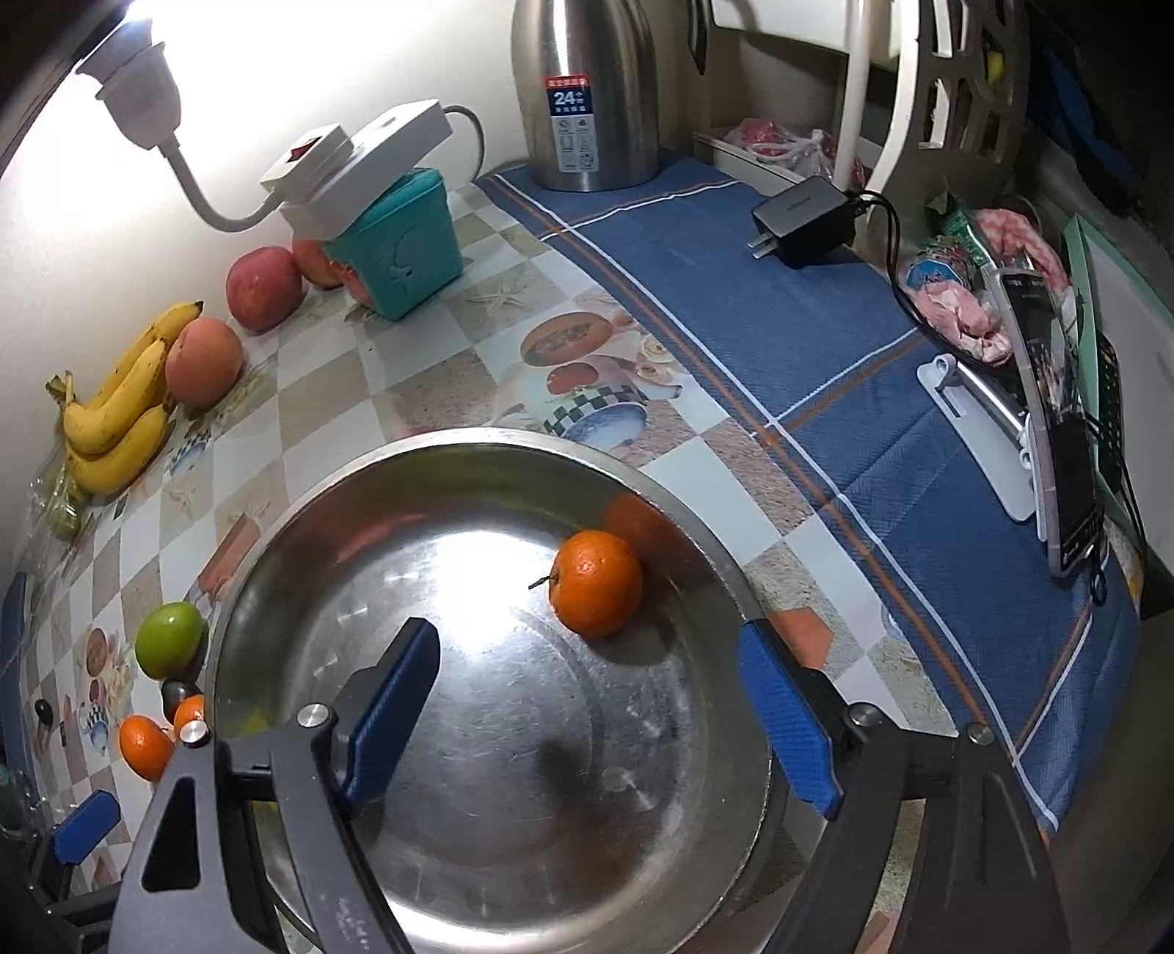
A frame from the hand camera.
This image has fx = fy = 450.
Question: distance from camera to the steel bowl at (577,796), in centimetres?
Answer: 14.2 centimetres.

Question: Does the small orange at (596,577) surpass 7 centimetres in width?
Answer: No.

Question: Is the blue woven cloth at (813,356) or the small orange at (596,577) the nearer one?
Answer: The small orange.

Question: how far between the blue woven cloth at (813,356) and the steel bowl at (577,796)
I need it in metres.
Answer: 0.247 metres.

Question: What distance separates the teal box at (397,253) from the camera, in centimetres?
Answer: 23.1 centimetres.

